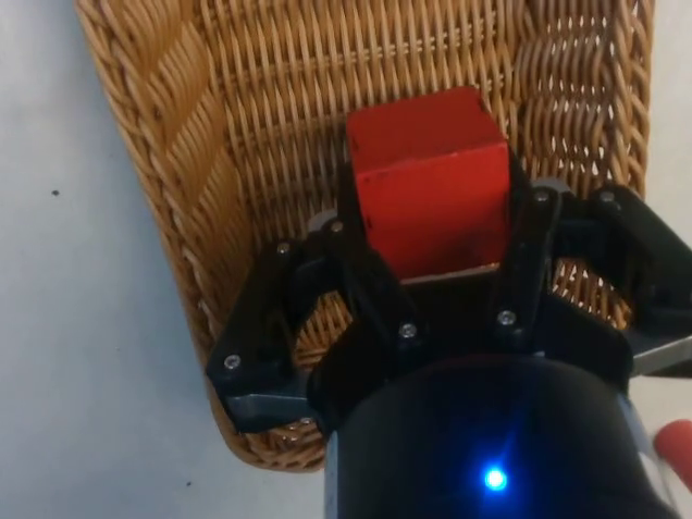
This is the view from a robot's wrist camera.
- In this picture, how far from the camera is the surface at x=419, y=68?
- about 283 millimetres
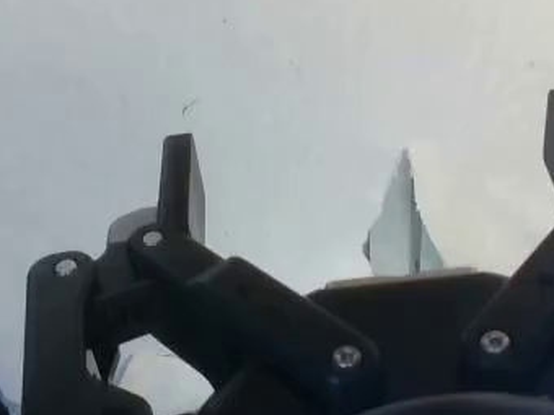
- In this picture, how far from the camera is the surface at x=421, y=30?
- about 633 millimetres
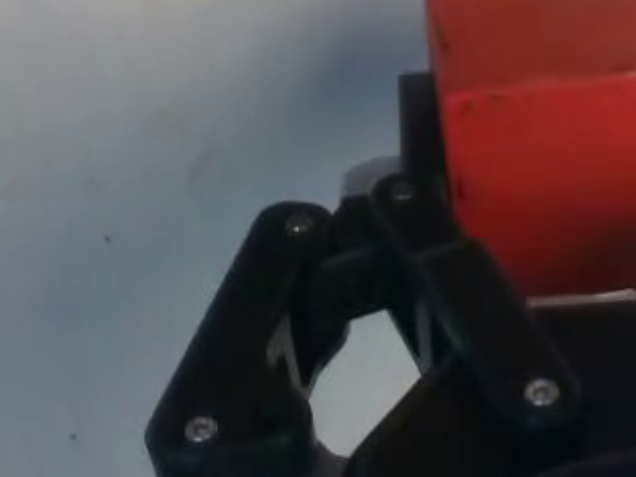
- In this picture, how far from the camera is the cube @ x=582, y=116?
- about 183 millimetres
